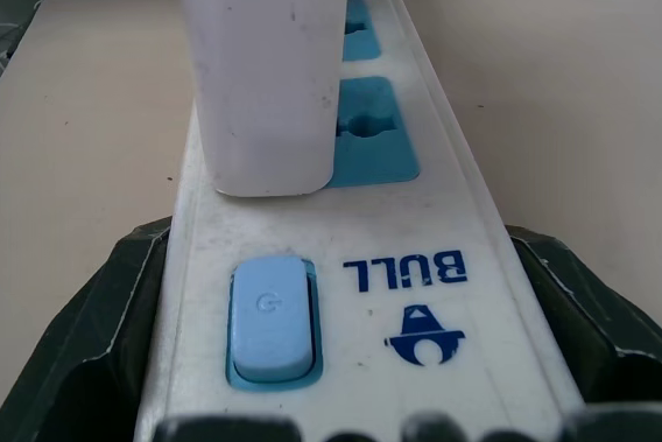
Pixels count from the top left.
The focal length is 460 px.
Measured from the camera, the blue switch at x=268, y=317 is 6 centimeters away.
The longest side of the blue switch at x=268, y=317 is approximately 2 centimeters.
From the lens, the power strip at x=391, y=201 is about 8 centimeters away.
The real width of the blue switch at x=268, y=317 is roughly 1 centimeter.
